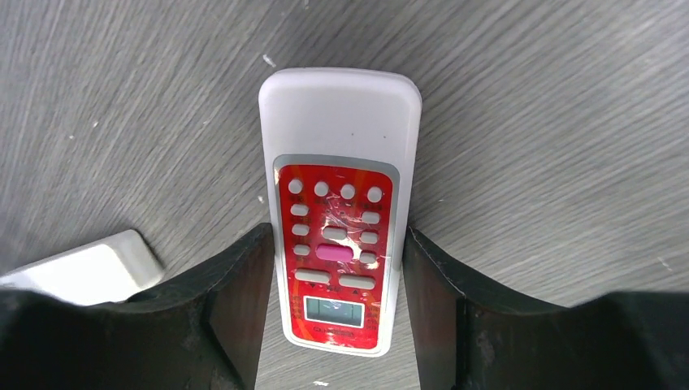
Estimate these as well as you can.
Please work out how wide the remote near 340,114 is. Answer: The remote near 340,114: about 2 inches.
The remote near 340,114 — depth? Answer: 4 inches.
